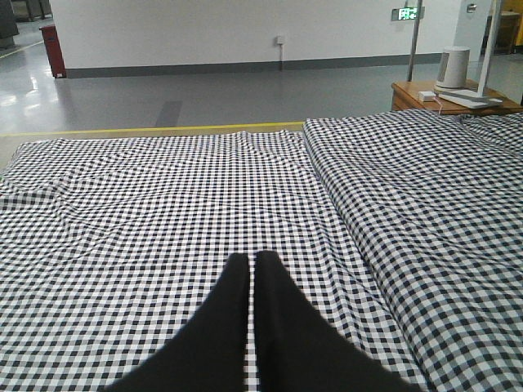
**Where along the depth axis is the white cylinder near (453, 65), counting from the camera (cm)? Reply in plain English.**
Measured from the camera, the white cylinder near (453, 65) is 179.0 centimetres away.

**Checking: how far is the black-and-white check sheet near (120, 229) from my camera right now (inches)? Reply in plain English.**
The z-distance from the camera to the black-and-white check sheet near (120, 229) is 37.1 inches.

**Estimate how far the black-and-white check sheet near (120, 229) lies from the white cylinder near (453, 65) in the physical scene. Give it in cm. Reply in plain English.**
The real-world distance between the white cylinder near (453, 65) and the black-and-white check sheet near (120, 229) is approximately 158.6 centimetres.

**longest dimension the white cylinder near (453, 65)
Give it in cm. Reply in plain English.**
The longest side of the white cylinder near (453, 65) is approximately 17.3 centimetres.

